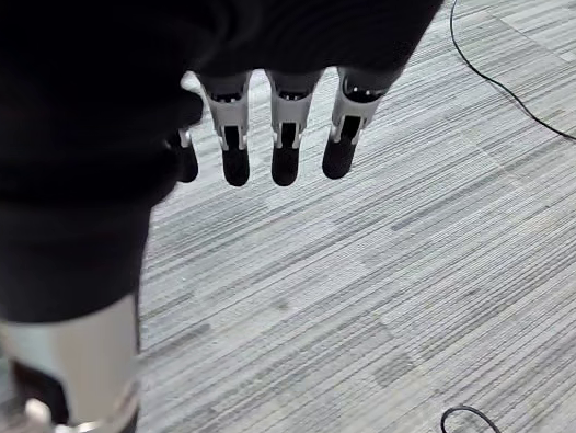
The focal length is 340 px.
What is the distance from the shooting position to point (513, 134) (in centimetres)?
90.8

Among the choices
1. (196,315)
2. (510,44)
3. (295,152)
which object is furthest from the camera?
(510,44)

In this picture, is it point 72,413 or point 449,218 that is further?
point 449,218

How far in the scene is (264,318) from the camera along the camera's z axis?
0.590 meters

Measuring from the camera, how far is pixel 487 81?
101.3 centimetres

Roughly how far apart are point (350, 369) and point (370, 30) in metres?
0.558

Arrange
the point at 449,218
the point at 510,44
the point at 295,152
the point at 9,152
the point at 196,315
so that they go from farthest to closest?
1. the point at 510,44
2. the point at 449,218
3. the point at 196,315
4. the point at 295,152
5. the point at 9,152

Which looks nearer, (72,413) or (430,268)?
(72,413)

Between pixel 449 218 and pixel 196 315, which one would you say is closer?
pixel 196 315

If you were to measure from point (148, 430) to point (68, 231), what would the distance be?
1.806ft

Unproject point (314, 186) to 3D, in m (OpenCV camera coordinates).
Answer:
(0.060, -0.065, 0.786)

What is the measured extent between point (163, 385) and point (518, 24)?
143.1 cm

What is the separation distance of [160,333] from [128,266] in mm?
557

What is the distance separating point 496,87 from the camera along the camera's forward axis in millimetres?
1002

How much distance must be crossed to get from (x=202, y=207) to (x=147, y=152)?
2.247 feet

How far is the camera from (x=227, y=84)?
143 mm

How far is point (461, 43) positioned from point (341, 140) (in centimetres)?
117.3

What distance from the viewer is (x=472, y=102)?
966 millimetres

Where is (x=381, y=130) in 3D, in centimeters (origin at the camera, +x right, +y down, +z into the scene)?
(23.5, -21.2, 89.7)

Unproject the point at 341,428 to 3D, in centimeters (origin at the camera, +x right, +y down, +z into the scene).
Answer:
(8.1, 32.1, 49.3)

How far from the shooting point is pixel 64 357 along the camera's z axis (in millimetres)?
70

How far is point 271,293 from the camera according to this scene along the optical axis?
0.621 meters

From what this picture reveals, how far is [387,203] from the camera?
77.1cm
